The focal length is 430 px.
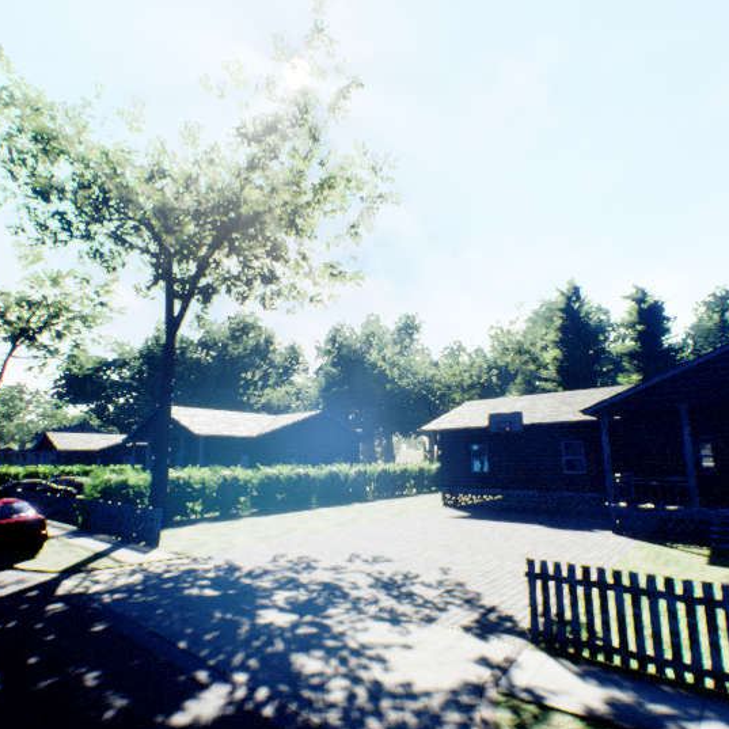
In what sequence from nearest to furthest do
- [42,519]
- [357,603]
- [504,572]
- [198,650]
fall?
[198,650] → [357,603] → [504,572] → [42,519]

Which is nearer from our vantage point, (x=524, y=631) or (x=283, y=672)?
(x=283, y=672)

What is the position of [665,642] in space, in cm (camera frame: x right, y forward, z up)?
(458, 625, -424)

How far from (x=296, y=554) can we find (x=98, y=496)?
1053cm

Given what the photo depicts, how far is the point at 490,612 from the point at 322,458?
28.4 meters

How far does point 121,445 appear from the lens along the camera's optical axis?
59093 mm

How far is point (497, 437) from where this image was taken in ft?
77.7

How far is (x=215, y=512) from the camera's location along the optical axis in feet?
77.4

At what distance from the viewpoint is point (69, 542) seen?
1484 centimetres

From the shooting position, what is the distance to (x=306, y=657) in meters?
5.91

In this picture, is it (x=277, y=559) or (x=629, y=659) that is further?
(x=277, y=559)

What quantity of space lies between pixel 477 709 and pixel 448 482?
21187mm

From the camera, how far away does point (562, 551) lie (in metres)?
12.5

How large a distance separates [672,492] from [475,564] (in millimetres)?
12449

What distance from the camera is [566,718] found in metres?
4.29

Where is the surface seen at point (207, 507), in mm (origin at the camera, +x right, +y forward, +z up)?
(-7937, 21750, -7306)

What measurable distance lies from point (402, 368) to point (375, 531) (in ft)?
183

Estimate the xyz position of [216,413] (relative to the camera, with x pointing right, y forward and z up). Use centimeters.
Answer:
(-1128, 3333, -390)

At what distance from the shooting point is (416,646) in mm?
6195

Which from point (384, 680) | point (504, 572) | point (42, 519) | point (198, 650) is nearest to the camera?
point (384, 680)

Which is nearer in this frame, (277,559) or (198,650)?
(198,650)

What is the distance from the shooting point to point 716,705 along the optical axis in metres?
4.46

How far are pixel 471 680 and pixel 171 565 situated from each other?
9.18 meters
